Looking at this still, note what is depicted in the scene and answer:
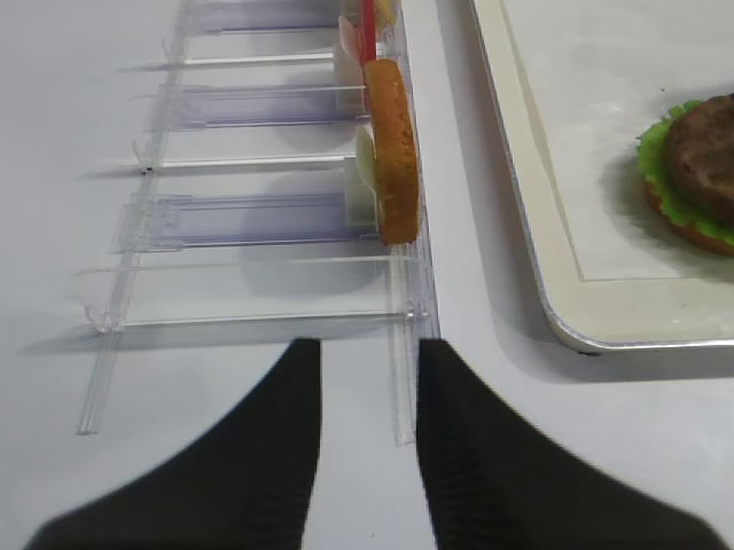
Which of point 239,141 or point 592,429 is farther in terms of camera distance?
point 239,141

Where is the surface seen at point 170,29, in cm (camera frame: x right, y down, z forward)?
(-15.9, -17.7, 45.4)

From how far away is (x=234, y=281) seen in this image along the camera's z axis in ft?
1.094

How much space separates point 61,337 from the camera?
318mm

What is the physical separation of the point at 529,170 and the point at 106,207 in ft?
0.888

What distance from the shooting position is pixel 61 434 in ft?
0.944

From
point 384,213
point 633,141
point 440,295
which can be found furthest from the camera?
point 633,141

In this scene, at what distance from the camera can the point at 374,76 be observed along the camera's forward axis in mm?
274

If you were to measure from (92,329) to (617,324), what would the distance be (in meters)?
0.290

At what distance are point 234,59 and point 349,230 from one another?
0.185 metres

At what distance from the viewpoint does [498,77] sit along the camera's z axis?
15.46 inches

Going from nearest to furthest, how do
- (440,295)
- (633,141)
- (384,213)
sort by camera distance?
(384,213) < (440,295) < (633,141)

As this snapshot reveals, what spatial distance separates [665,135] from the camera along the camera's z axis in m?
0.338

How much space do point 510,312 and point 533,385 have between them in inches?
1.69

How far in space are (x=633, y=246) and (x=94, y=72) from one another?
1.308 ft

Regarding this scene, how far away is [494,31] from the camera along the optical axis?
0.420 m

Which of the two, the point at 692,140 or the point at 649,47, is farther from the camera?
the point at 649,47

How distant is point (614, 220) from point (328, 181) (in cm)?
18.0

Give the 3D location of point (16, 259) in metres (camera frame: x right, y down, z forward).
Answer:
(-0.214, 0.006, 0.345)

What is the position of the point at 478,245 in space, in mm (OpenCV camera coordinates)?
(68, -2, 343)

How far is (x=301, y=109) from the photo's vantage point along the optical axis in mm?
408

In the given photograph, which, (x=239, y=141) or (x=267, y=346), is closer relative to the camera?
(x=267, y=346)

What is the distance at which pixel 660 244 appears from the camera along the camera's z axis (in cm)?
33.3
